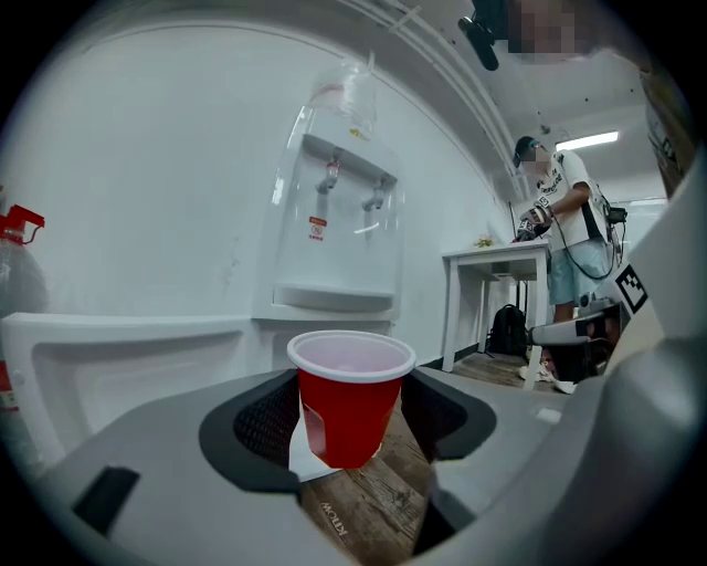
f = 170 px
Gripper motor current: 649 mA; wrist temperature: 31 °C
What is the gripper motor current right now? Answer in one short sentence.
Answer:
The gripper motor current is 649 mA.
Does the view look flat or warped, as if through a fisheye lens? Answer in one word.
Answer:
Warped
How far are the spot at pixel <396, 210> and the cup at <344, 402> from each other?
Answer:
around 40.0 centimetres
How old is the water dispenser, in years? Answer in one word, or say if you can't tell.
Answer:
Unknown
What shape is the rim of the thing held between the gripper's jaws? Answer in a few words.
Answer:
Round, like a circle
